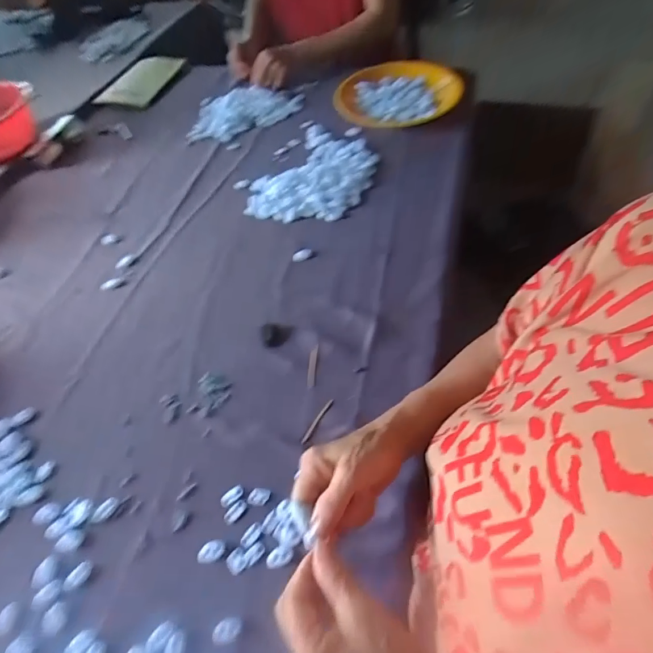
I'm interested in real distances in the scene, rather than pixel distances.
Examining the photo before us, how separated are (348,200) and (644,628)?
627 millimetres

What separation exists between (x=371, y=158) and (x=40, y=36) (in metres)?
1.072

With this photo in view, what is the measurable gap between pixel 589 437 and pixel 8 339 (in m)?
0.697

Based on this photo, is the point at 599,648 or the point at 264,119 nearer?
the point at 599,648

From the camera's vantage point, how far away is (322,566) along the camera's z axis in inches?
12.22

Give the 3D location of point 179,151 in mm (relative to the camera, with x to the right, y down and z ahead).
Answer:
(-325, -386, 911)

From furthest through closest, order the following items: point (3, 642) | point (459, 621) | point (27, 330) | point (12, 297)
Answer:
1. point (12, 297)
2. point (27, 330)
3. point (3, 642)
4. point (459, 621)

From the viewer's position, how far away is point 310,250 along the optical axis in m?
0.629

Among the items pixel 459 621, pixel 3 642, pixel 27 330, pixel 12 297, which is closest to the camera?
pixel 459 621

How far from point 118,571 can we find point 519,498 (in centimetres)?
39.1

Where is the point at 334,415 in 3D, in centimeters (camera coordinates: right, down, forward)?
(0.9, 10.5, 48.5)

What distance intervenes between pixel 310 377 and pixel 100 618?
0.311 meters

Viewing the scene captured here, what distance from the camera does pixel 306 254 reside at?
627 millimetres

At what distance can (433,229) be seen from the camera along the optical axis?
1.002 m

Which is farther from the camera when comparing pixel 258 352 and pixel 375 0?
pixel 375 0

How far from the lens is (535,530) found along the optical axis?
217mm

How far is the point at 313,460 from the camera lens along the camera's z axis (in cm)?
36.0

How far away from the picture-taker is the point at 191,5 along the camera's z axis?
1.219 meters

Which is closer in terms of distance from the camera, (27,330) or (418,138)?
(27,330)

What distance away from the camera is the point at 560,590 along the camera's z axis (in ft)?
0.644

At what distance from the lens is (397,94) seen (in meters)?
0.810

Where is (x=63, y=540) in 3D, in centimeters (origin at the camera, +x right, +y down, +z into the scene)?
(-27.1, 22.1, 42.6)

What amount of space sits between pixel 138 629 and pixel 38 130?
3.325 feet
